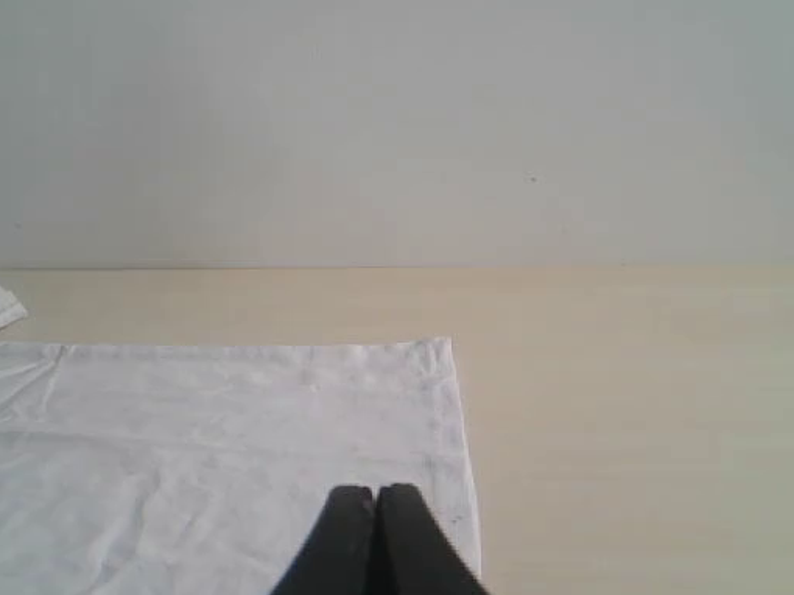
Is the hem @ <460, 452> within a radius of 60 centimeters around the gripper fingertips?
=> Yes.
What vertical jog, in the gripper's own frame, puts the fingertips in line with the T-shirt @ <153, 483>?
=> Down: 15.7 centimeters.
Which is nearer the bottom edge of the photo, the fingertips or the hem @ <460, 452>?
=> The fingertips.
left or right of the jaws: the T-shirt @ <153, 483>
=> Left.
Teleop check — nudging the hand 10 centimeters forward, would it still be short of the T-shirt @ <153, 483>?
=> Yes.
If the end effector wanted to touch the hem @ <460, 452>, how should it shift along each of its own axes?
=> Right: 5.4 centimeters, down: 14.9 centimeters, forward: 29.2 centimeters.
